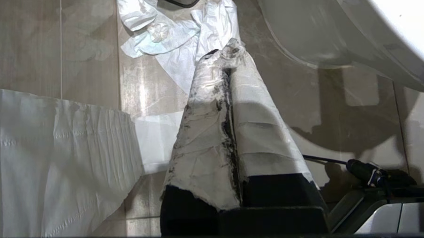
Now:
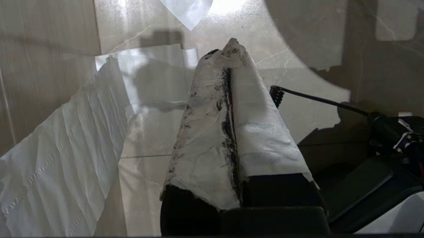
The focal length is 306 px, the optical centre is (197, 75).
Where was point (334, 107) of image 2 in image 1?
[322, 166]
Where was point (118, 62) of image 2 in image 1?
[135, 126]
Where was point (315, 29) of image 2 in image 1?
[296, 98]
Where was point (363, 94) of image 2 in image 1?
[346, 154]
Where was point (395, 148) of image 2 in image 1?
[369, 183]
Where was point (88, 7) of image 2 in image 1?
[115, 81]
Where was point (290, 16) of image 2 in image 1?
[274, 88]
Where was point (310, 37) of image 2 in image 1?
[293, 105]
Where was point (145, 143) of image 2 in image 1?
[153, 204]
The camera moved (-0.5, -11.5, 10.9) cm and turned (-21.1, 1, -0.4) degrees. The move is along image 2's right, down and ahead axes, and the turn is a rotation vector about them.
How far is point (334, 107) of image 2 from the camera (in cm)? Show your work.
In image 1: (322, 166)
Lens distortion: small
Corrected for the turn = (322, 166) rotated by (21.1, -1, 0.4) degrees = (311, 51)
Disparity in y = 51 - 107 = -56 px
Pixels from centre = 51 - 75 = -24 px
Depth = (focal length · move down - pixels from centre · move ahead) / disparity = (306 · (-11.5) - (-24) · 10.9) / (-56) = (-3519 - (-261.6)) / (-56) = -3257.4 / (-56) = 58.2 cm
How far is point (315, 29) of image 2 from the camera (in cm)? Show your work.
In image 1: (296, 98)
Lens distortion: small
Corrected for the turn = (296, 98) rotated by (21.1, -1, 0.4) degrees = (294, -16)
Disparity in y = -16 - 29 = -45 px
Pixels from centre = -16 - 75 = -91 px
Depth = (focal length · move down - pixels from centre · move ahead) / disparity = (306 · (-11.5) - (-91) · 10.9) / (-45) = (-3519 - (-991.9)) / (-45) = -2527.1 / (-45) = 56.2 cm
